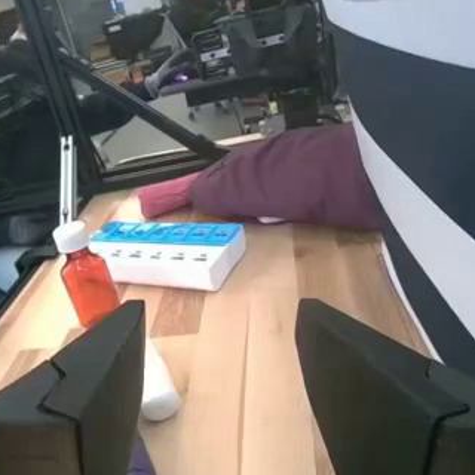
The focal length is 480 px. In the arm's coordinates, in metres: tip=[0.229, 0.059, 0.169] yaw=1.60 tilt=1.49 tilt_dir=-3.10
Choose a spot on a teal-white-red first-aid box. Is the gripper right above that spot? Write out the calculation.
Teal-white-red first-aid box: pixel (171, 254)
Spot straight below the gripper: below the picture
Offset right in the picture ~ -0.049 m
Offset up in the picture ~ 0.346 m
Picture right, in the arm's axes = (cos(yaw), sin(yaw)) = (cos(1.60), sin(1.60)) = (-0.029, 1.000)
Picture up, in the arm's axes = (-sin(yaw), cos(yaw)) = (-1.000, -0.029)
Move = offset right * picture right + offset up * picture up = -0.049 * (-0.029, 1.000) + 0.346 * (-1.000, -0.029) = (-0.345, -0.059) m
New position = tip + move = (0.229, 0.059) + (-0.345, -0.059) = (-0.116, 0.000) m
Length of the move = sqrt((-0.345)**2 + (-0.059)**2) = 0.350 m
Lined up (within 0.02 m)? 0.350 >= 0.02, so no
